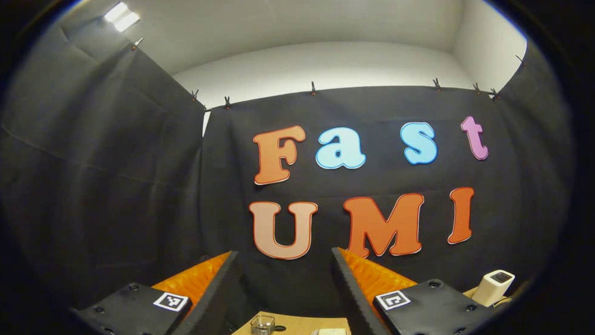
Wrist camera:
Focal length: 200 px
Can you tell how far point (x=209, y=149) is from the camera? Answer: 87.8 centimetres
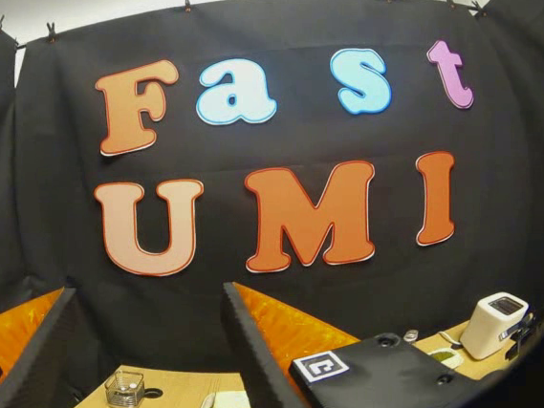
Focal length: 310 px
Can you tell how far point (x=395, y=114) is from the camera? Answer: 73.3 centimetres
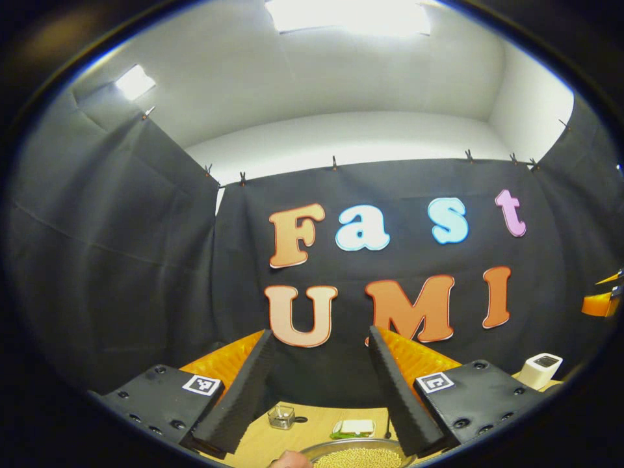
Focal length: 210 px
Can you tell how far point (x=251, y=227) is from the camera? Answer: 74.7 centimetres
